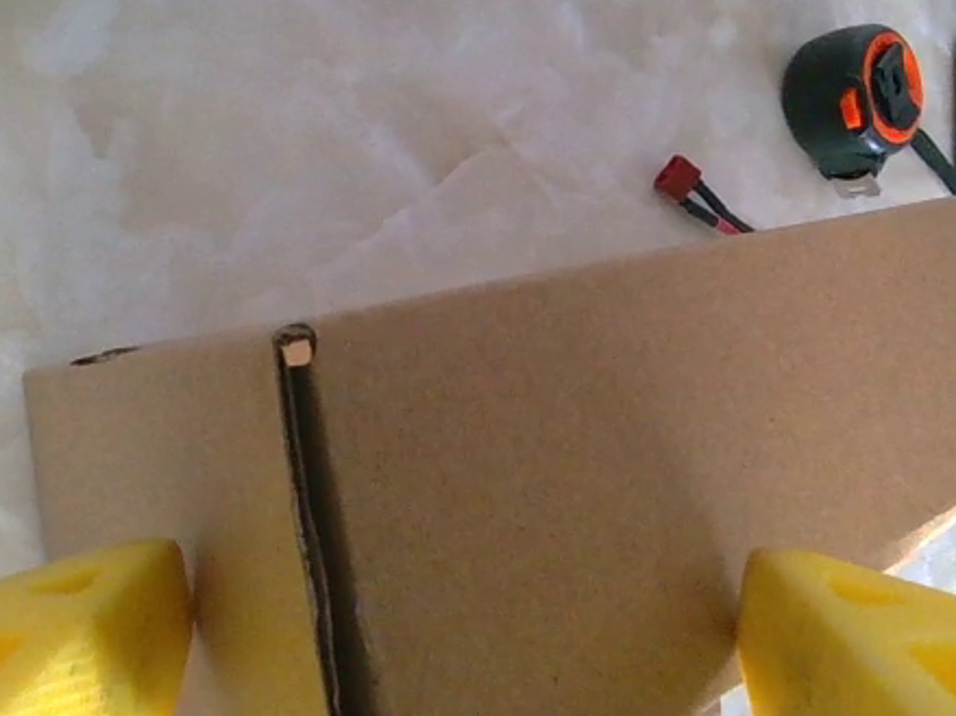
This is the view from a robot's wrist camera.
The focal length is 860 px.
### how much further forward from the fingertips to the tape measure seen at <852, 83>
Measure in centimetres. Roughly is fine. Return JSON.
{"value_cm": 26}

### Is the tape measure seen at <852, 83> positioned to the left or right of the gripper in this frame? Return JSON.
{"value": "right"}

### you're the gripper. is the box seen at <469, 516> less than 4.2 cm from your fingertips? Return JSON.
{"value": true}

